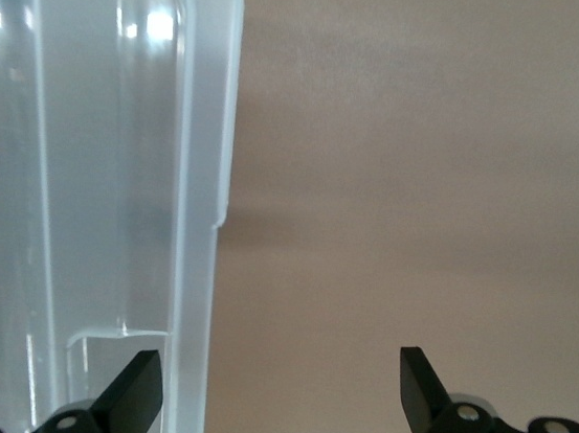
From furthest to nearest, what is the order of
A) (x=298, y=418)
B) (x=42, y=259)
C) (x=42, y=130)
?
(x=298, y=418) → (x=42, y=259) → (x=42, y=130)

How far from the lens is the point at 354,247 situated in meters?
0.349

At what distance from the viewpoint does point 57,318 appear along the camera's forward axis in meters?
0.309

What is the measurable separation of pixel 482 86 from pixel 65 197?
323 millimetres

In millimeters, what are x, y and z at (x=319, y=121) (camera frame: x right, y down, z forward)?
(24, -74, 312)

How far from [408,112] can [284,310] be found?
199mm

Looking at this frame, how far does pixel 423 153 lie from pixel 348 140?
0.065m

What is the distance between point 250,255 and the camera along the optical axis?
34.2cm

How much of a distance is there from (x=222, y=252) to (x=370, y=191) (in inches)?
5.21

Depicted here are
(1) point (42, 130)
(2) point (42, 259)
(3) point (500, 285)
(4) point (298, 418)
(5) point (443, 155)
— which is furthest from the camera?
(4) point (298, 418)

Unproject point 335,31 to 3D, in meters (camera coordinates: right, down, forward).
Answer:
(0.034, -0.136, 0.292)

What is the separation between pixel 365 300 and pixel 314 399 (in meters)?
0.115

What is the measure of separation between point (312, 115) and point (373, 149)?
2.22 inches

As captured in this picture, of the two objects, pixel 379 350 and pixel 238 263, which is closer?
pixel 238 263

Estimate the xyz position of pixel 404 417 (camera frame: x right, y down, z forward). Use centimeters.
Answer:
(11.9, 20.8, 41.6)

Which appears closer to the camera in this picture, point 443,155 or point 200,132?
point 200,132

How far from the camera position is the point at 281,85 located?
0.987ft

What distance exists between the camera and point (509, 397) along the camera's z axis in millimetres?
422

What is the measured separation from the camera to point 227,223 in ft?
1.087

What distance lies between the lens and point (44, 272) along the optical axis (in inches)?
11.79

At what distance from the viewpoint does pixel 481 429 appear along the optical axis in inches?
3.79

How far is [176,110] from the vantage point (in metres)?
0.268

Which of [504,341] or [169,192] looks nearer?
[169,192]
